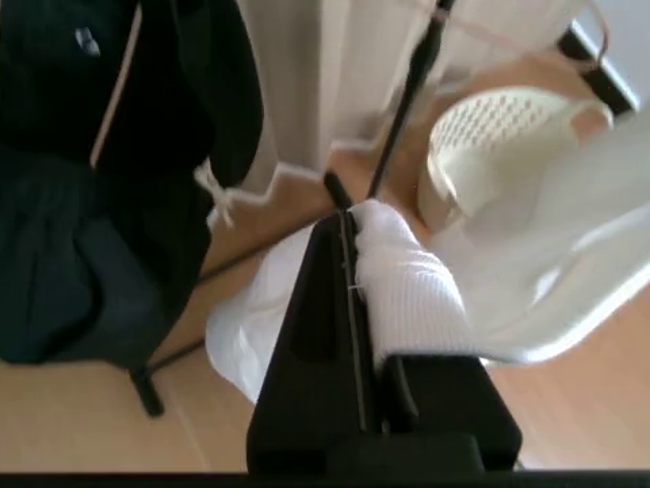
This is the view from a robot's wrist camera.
depth from camera for the spot at pixel (187, 42)
Use metres. Format: JSON Answer: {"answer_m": 0.4}
What's the straight distance from the spot at pixel (542, 411) over to the spot at pixel (523, 31), in metres? Format: JSON Answer: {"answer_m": 1.1}
Tell me how far into the scene the spot at pixel (62, 286) sits, measured from the camera. Use metres. Format: JSON Answer: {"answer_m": 0.3}
From this vantage point, how far off is the spot at pixel (542, 411), in metres? Format: JSON Answer: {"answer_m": 1.3}
